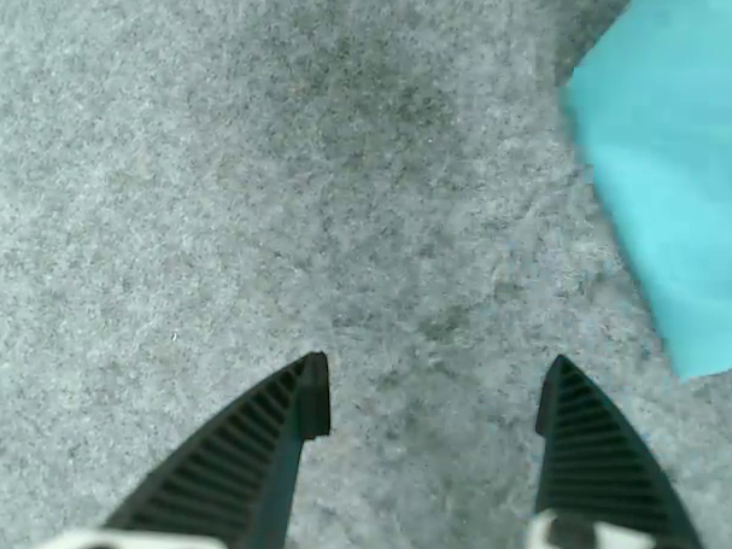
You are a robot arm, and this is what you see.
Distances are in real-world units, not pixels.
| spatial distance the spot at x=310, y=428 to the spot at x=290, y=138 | 12.7 cm. |
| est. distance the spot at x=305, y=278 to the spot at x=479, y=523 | 12.1 cm. |
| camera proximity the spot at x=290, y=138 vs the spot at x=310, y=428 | The spot at x=310, y=428. |
